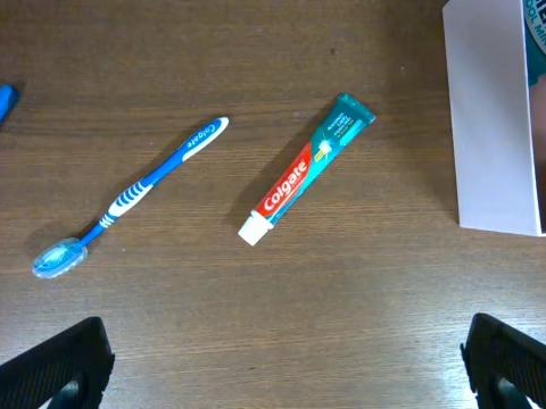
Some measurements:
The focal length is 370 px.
Query: If a vertical line through the gripper splits the frame and I delete the piece holding the toothpaste tube, is it the left or right piece that gets deleted?
Result: right
Query: If this photo were flipped vertically, would the toothpaste tube appear on the right or left side of the gripper?
Result: right
